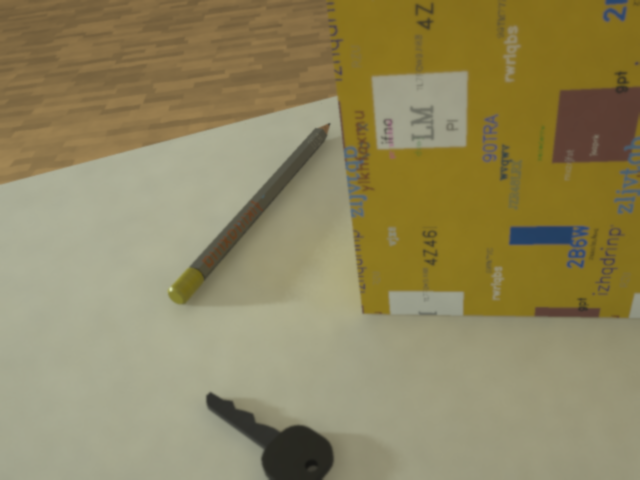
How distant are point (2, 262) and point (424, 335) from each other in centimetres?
19.8

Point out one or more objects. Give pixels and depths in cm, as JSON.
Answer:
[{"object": "key", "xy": [278, 446], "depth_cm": 19.7}]

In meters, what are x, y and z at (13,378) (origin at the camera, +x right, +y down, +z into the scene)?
(-0.114, 0.051, 0.239)

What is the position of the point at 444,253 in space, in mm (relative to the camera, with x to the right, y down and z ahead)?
(42, 5, 218)

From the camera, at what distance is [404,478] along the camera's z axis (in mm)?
188

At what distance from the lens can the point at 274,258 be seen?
27.6 cm

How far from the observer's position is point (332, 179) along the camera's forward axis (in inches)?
12.57

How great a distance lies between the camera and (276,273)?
0.27m

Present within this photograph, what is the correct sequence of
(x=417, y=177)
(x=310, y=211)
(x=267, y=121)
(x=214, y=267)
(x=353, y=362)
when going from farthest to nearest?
(x=267, y=121) → (x=310, y=211) → (x=214, y=267) → (x=353, y=362) → (x=417, y=177)

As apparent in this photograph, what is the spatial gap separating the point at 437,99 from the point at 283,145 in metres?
0.18

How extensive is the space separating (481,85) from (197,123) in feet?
4.10

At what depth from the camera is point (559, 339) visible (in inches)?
8.72

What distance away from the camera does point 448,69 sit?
17.8cm

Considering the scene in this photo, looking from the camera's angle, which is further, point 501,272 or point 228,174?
point 228,174

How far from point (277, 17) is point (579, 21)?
1.79m

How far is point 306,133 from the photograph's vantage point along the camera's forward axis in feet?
1.18

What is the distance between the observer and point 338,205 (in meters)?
0.30

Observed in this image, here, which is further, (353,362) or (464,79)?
(353,362)
